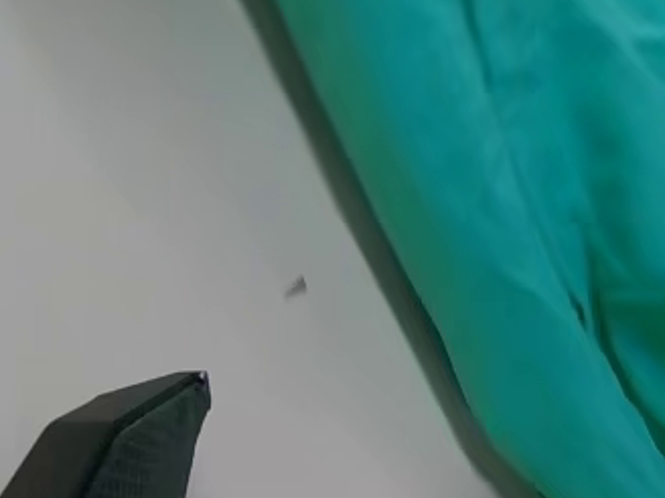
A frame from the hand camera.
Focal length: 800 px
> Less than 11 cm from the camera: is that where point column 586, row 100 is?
No.
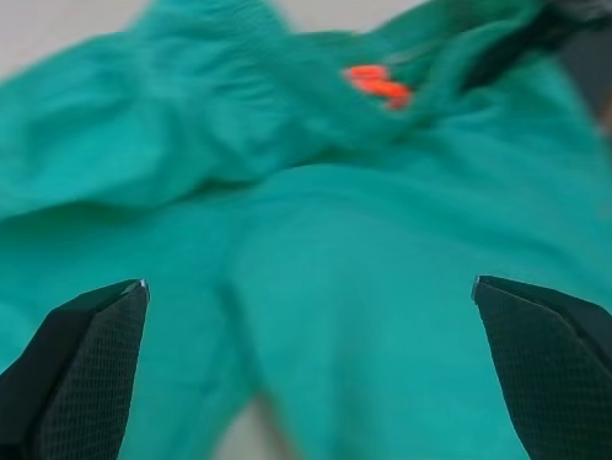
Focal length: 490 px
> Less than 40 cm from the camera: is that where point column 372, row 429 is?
Yes.
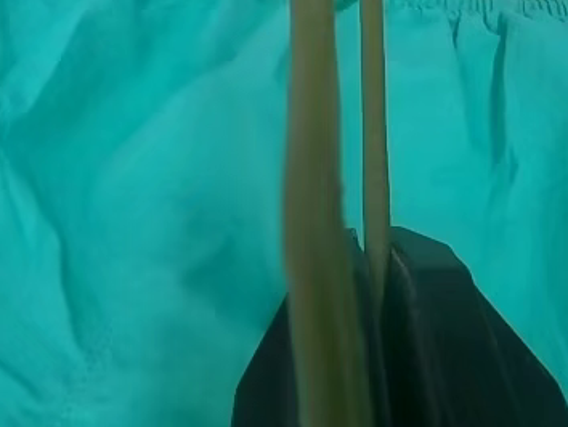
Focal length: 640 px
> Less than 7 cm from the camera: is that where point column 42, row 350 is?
No.
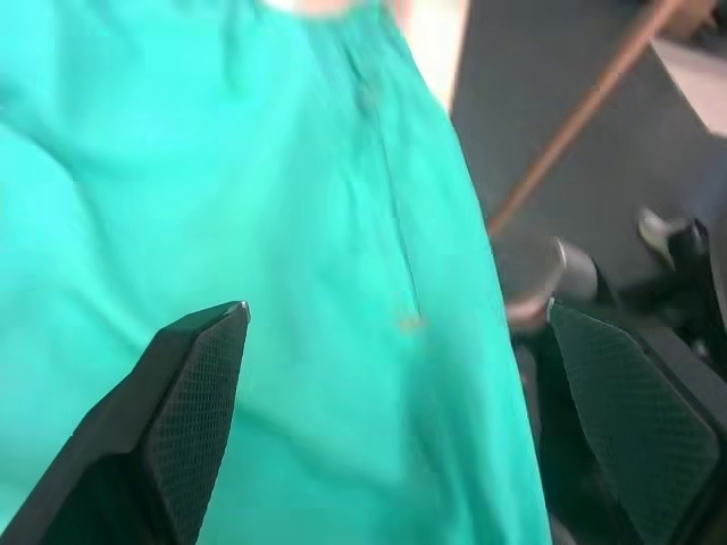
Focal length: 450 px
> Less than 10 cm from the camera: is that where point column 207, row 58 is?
No.
